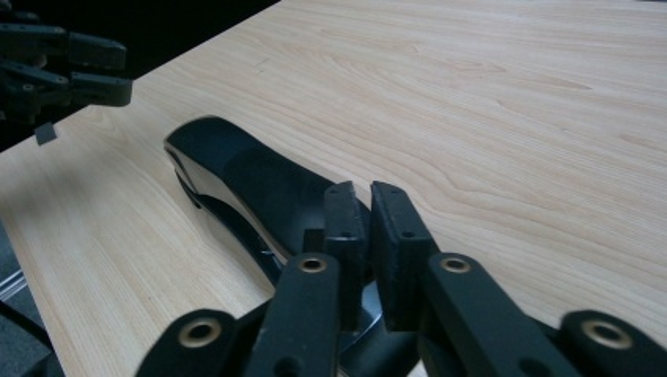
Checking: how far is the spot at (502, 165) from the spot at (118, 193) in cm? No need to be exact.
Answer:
about 32 centimetres
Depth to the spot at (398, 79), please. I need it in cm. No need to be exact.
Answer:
about 35 centimetres
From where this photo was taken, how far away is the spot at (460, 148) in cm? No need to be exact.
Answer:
about 27 centimetres
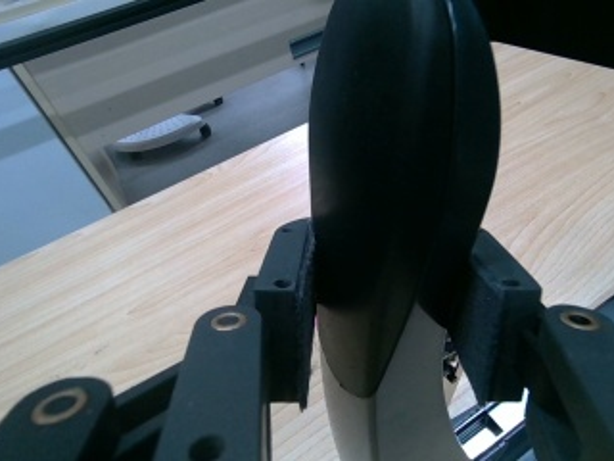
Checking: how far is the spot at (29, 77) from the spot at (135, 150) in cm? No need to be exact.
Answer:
about 68 centimetres
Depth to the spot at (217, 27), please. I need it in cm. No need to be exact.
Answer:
about 146 centimetres
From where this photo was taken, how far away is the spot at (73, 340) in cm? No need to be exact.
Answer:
about 38 centimetres
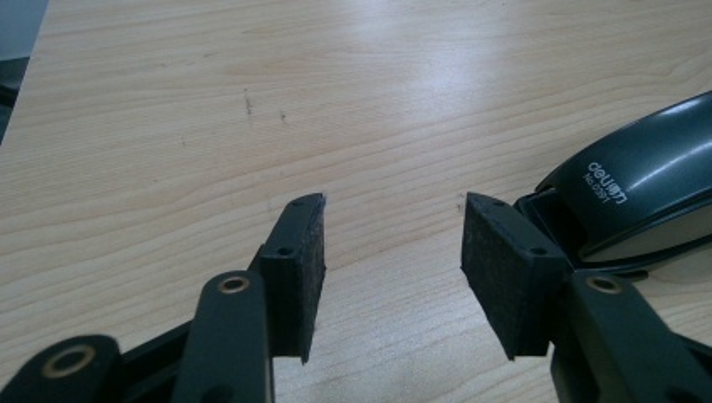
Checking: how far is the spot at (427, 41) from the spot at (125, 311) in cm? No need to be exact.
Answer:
about 28 centimetres
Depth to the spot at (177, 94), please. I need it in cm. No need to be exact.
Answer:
about 25 centimetres
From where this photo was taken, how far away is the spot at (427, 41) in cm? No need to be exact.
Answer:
about 30 centimetres
